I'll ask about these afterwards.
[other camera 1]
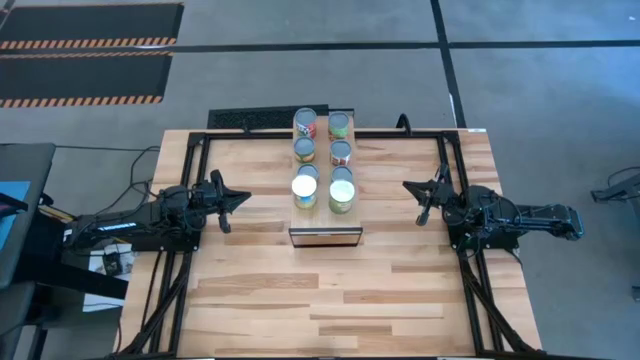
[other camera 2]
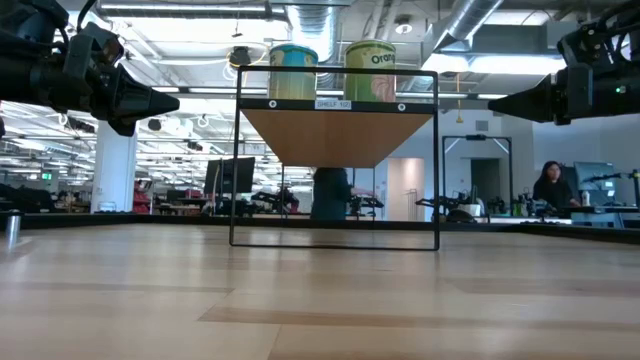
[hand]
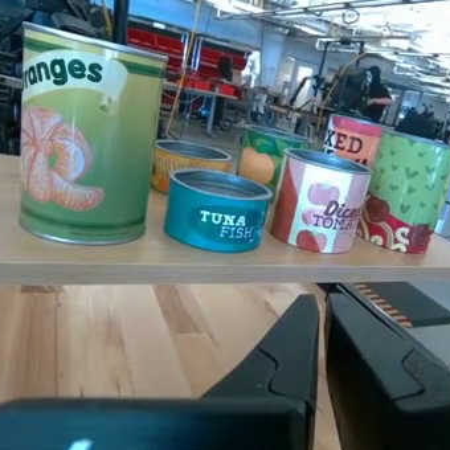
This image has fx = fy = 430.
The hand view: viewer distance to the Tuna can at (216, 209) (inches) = 10.3
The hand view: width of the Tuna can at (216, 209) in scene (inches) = 2.6
